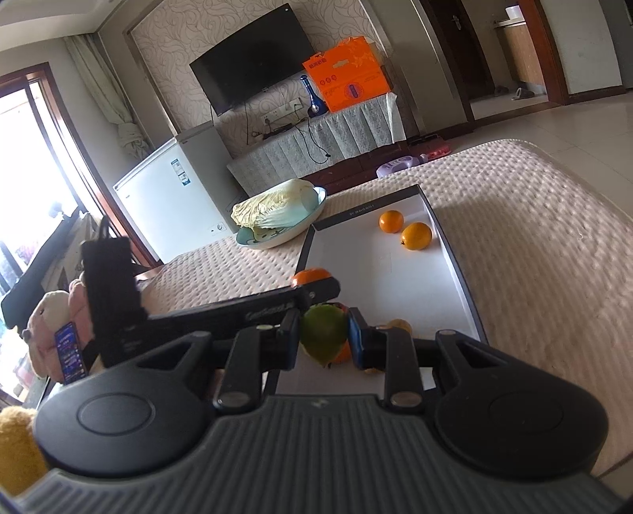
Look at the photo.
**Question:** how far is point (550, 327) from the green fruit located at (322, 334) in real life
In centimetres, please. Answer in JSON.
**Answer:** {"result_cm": 19.0}

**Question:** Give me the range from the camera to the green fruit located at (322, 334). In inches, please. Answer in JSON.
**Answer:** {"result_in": 5.0}

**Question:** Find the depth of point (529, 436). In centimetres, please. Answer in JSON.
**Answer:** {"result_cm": 3.6}

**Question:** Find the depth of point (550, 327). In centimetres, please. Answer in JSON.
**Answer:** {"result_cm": 17.3}

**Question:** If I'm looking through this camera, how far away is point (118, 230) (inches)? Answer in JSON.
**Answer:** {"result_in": 84.2}

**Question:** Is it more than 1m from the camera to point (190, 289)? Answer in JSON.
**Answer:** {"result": false}

